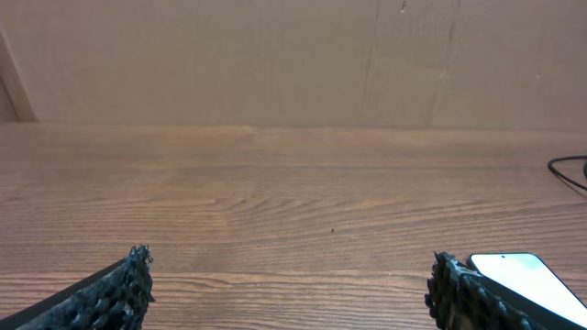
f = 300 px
Q1. how far left-right is the phone at (x=518, y=270) relative to the hand
Roughly is fine. Tell me briefly.
A1. Approximately 0.23 m right.

Q2. Teleop check: in the wrist view, should I jog up or down to line up with the phone at (x=518, y=270), and how far? Roughly is fine. Tell me briefly.
A2. Just 0.15 m down.

Q3. How deep is the phone at (x=518, y=270) relative to the fingertips, in the gripper's pointing direction? Roughly is fine. Tell me briefly.
A3. 0.15 m forward.

